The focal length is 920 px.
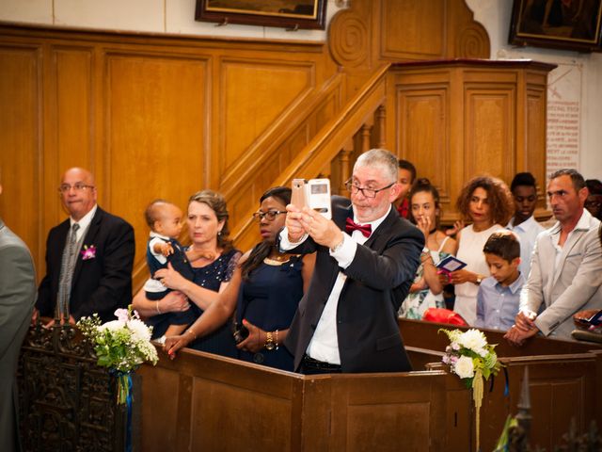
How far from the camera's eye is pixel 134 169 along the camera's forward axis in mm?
8055

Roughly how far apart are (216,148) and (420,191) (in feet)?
7.83

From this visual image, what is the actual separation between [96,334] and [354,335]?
4.63 feet

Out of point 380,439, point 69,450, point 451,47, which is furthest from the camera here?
point 451,47

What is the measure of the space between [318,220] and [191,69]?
5.05m

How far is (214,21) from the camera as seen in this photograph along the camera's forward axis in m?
8.15

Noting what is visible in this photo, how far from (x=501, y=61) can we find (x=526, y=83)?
12.2 inches

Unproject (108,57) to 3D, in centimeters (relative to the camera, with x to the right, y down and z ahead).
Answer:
(-165, -144, 796)

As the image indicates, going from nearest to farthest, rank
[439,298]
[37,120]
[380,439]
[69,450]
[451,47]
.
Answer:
[380,439], [69,450], [439,298], [37,120], [451,47]

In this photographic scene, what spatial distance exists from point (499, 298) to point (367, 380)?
222 cm

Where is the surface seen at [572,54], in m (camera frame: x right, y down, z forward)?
(2.92, -1.85, 9.95)

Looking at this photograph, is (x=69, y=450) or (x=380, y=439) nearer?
(x=380, y=439)

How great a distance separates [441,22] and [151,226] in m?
4.35

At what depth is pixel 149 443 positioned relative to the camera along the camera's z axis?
4.61 metres

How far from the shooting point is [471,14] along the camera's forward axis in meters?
9.27

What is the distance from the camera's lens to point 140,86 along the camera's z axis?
8.05 meters

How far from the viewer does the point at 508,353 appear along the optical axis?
5.32 meters

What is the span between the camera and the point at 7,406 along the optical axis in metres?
3.51

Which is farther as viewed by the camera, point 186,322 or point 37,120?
point 37,120

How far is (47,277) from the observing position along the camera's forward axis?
6301mm

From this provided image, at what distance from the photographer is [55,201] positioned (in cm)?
779

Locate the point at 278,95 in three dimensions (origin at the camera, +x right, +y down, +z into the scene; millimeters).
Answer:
(-203, -1194, 8477)
